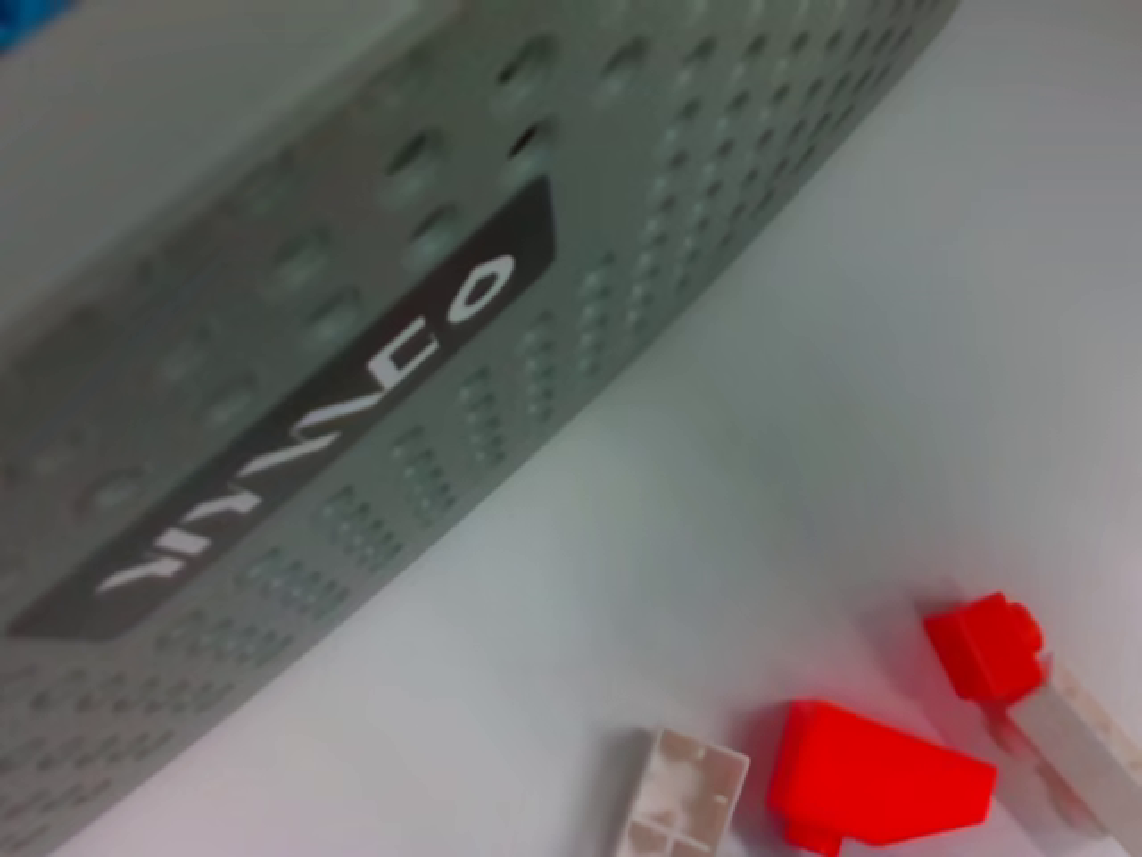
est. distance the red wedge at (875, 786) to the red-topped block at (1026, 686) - 3.0 centimeters.
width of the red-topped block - 1.8 centimeters.
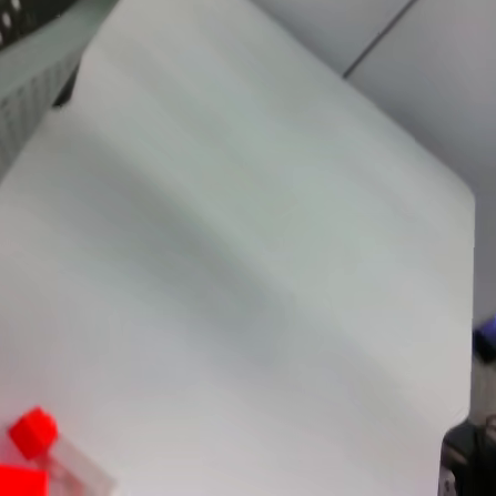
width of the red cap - 1.9 centimeters.
